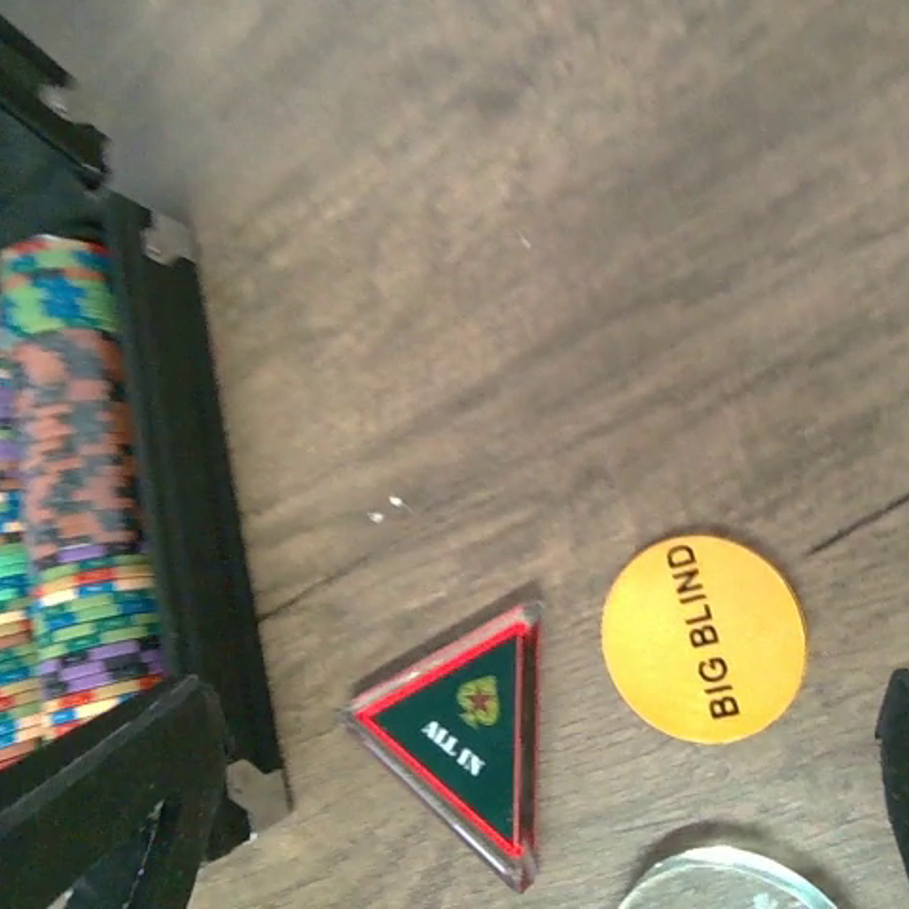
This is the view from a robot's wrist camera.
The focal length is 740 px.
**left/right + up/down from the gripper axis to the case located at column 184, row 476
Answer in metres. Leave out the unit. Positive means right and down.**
[-0.111, 0.030]

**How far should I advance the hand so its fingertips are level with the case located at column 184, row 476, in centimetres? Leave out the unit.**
12.8

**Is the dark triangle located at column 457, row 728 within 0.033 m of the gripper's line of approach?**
nope

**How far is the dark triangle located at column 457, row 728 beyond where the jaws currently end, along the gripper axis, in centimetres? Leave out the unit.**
7.2

